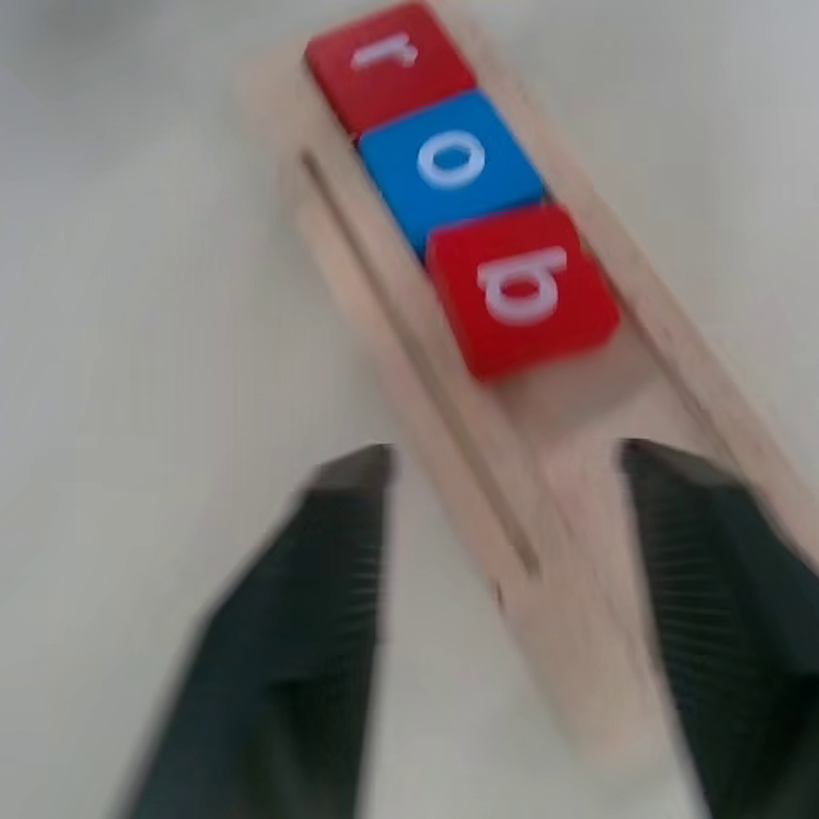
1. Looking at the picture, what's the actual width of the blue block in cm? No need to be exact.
3
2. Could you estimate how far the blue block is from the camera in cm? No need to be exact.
14
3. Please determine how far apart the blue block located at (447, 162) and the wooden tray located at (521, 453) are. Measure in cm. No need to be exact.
7
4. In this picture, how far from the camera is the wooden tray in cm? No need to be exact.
13
